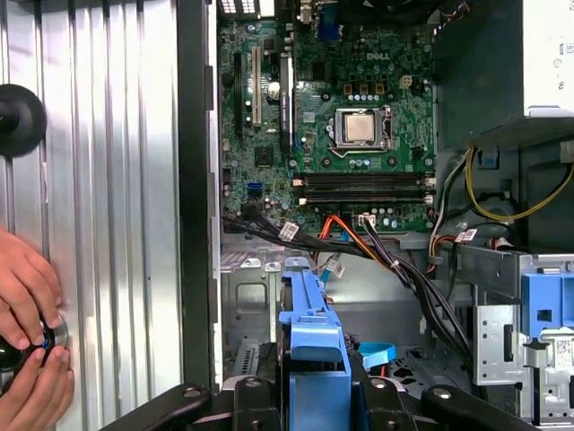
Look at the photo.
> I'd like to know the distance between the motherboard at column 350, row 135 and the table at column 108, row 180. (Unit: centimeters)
About 28.7 cm.
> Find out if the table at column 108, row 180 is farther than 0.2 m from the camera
Yes.
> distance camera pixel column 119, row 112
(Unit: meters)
About 0.417 m.
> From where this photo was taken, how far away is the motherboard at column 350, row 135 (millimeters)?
About 401 mm.
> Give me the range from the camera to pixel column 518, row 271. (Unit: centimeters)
About 26.8 cm.
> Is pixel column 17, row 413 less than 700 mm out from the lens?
Yes.
